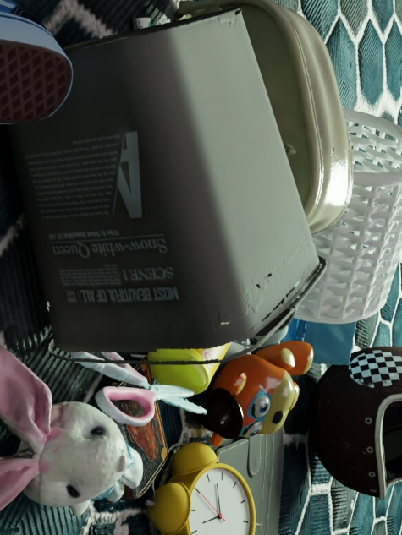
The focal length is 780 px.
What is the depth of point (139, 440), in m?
0.730
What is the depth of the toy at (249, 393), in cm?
90.3
